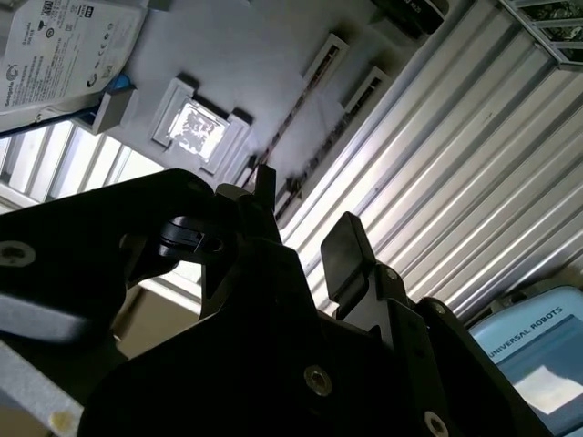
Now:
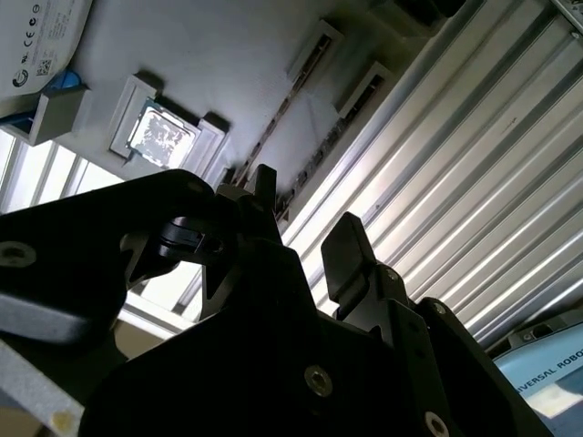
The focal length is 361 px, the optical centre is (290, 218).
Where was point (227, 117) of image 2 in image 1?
[251, 113]
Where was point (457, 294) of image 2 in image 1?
[444, 268]
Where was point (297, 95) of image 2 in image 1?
[310, 93]
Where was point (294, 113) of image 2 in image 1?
[308, 108]
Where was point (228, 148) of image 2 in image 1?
[250, 139]
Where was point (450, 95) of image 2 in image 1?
[436, 94]
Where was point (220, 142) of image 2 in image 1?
[245, 133]
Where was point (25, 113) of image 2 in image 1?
[89, 108]
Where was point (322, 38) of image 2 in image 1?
[331, 48]
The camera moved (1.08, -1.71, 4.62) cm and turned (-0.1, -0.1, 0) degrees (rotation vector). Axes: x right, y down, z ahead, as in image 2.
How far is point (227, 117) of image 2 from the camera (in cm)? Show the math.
Same point in image 1: (251, 113)
Lens distortion: small
With the camera's turn undone = (251, 113) rotated by (0.1, 0.1, 0) degrees = (252, 112)
Disparity in x = 252 - 227 = 25 px
Pixels from centre = 252 - 290 = -38 px
Depth = (focal length * move right - pixels from centre * move ahead) / disparity = (361 * 1.08 - (-38) * 4.62) / 25 = (389.88 - (-175.56)) / 25 = 565.44 / 25 = 22.6 cm
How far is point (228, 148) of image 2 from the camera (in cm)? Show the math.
Same point in image 1: (250, 139)
Lens distortion: small
With the camera's turn undone = (250, 139) rotated by (0.1, 0.1, 0) degrees = (251, 138)
Disparity in x = 251 - 228 = 23 px
Pixels from centre = 251 - 290 = -39 px
Depth = (focal length * move right - pixels from centre * move ahead) / disparity = (361 * 1.08 - (-39) * 4.62) / 23 = (389.88 - (-180.18)) / 23 = 570.06 / 23 = 24.8 cm
